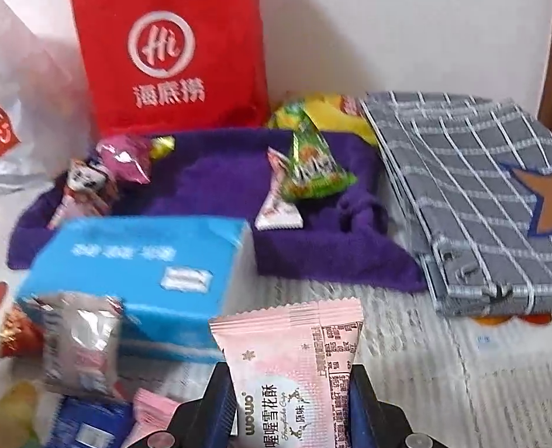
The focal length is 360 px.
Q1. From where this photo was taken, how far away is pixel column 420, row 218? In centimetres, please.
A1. 26.2 centimetres

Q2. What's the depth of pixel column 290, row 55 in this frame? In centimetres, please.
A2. 49.3 centimetres

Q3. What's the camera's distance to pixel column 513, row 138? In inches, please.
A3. 14.7 inches

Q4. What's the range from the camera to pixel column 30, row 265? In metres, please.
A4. 0.298 metres

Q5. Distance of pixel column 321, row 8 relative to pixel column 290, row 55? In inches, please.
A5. 3.4 inches

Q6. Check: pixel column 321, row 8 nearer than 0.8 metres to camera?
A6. Yes

